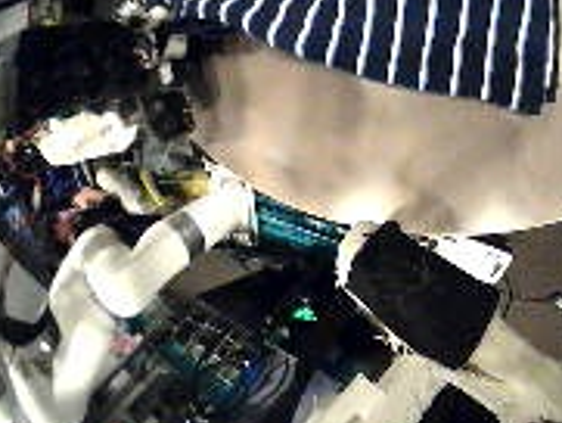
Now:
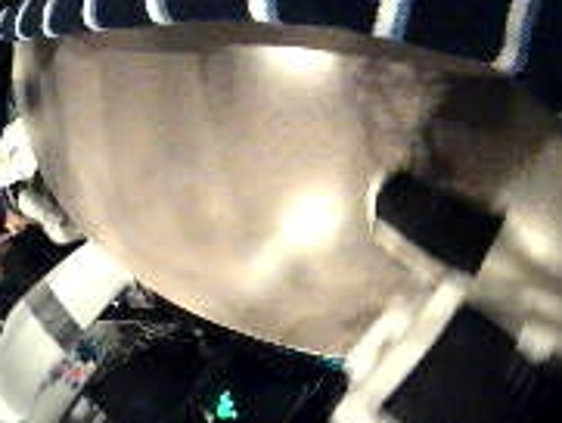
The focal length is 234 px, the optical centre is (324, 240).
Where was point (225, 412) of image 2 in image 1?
[306, 316]
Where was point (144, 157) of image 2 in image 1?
[325, 122]
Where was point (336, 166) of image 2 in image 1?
[413, 128]
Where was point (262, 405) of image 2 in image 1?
[338, 311]
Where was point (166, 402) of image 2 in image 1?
[265, 306]
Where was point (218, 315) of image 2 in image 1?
[340, 211]
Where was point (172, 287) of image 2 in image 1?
[313, 197]
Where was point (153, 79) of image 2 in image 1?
[339, 90]
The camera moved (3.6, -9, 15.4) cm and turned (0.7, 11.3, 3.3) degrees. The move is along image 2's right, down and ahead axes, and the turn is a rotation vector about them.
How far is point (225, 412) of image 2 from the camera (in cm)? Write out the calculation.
Match in image 1: (306, 316)
Lens distortion: too large to triangulate
Depth: about 27.3 cm
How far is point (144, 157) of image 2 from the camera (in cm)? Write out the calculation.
Match in image 1: (325, 122)
Lens distortion: too large to triangulate
Depth: about 9.7 cm
